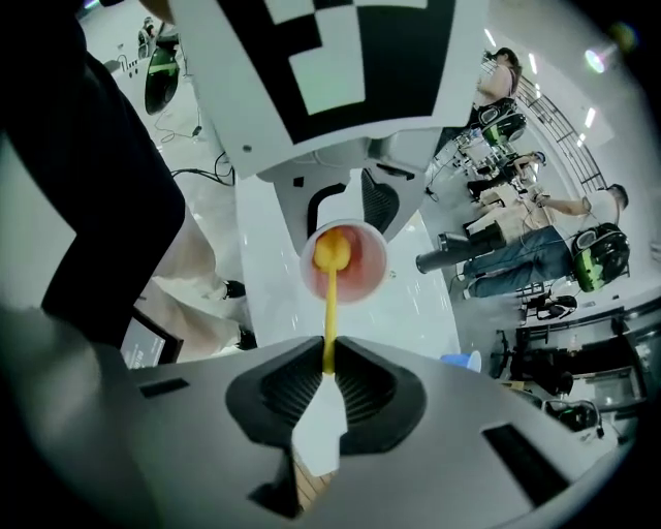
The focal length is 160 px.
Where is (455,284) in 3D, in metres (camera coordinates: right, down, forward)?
(1.195, 0.226, 1.237)

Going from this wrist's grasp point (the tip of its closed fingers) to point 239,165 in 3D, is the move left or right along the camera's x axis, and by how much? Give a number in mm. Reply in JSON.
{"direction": "left", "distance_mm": 34}

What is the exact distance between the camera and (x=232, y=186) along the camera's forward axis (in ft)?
3.35

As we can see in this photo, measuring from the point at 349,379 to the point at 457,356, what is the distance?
349 millimetres

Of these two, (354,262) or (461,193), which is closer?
(354,262)

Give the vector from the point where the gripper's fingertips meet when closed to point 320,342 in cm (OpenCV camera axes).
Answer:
(0.1, -0.4, -2.0)

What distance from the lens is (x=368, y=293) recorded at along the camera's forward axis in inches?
5.59

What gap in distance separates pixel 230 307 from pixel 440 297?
0.99 metres

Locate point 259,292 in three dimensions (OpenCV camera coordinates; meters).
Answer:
(-0.102, 0.047, 0.213)

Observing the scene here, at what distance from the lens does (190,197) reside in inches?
35.90

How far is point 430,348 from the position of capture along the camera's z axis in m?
0.28

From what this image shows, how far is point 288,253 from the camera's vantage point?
0.800ft

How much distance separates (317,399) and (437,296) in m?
0.32

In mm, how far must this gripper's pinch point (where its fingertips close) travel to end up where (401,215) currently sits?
122

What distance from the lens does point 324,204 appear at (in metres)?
0.29

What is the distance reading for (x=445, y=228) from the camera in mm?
1420

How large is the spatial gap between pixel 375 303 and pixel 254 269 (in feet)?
0.69

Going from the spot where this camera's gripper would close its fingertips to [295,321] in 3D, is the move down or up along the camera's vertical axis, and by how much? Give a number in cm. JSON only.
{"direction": "down", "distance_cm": 3.7}

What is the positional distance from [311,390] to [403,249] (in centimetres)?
32.0

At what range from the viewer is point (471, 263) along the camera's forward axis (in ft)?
3.73

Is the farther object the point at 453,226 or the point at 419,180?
the point at 453,226

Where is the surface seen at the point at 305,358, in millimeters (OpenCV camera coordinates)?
(-12, 45, 65)

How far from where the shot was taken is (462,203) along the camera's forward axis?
179.4 cm

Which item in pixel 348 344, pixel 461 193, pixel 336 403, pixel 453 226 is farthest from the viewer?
pixel 461 193

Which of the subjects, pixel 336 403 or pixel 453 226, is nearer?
pixel 336 403

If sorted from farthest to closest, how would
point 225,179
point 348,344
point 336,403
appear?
point 225,179 > point 336,403 > point 348,344

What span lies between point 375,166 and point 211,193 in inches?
53.04
